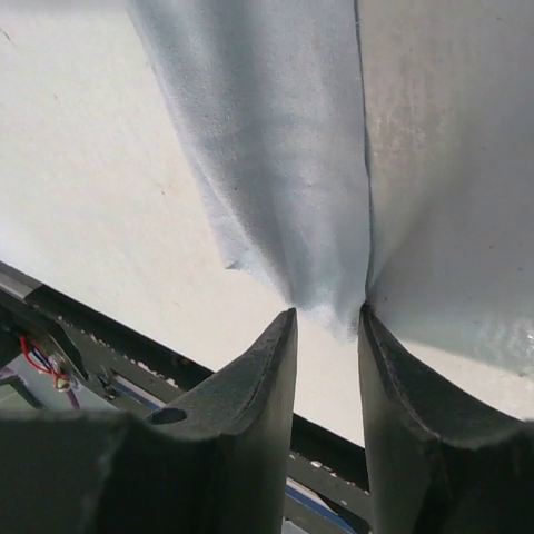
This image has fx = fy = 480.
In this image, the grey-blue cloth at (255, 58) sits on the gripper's left.
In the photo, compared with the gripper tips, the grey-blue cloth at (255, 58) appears higher.
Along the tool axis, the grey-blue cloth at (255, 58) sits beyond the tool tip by 2 centimetres.
